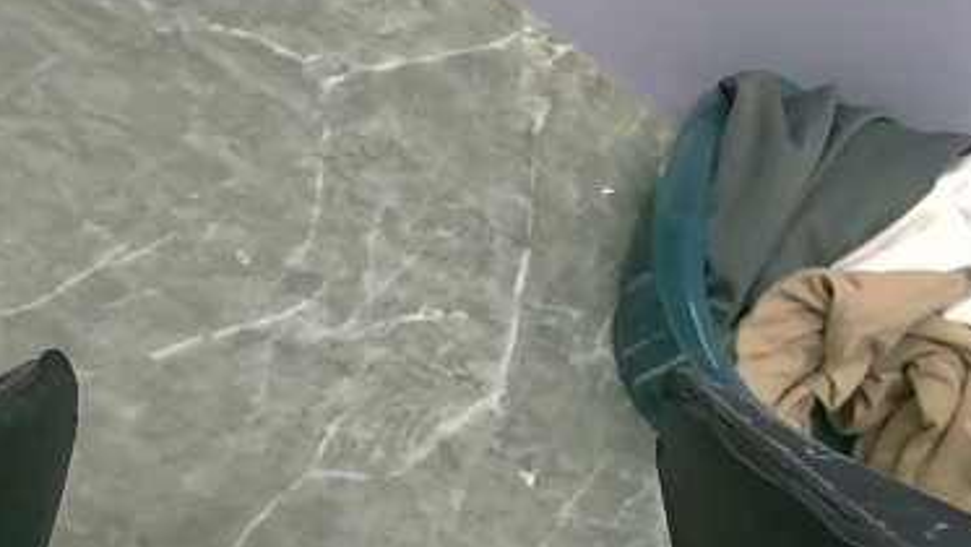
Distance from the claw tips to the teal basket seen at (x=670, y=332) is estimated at 399 mm.
